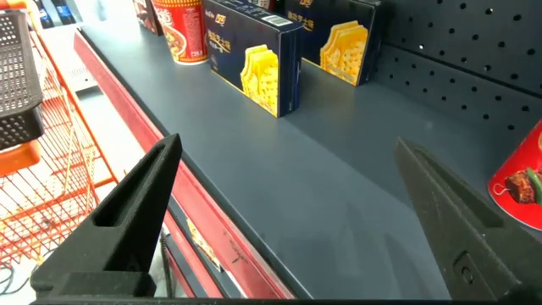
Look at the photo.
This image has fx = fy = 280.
**Which is at less depth: the grey shelf board at x=340, y=203 or the point at x=270, y=106?**
grey shelf board at x=340, y=203

**how far the grey shelf board at x=340, y=203 from the point at x=421, y=276
In centimeters, please. Leave out the unit.**
8.9

**Looking at this photo, what's the depth of the point at x=421, y=276, in centimeters? Leave out the unit.**
22.7

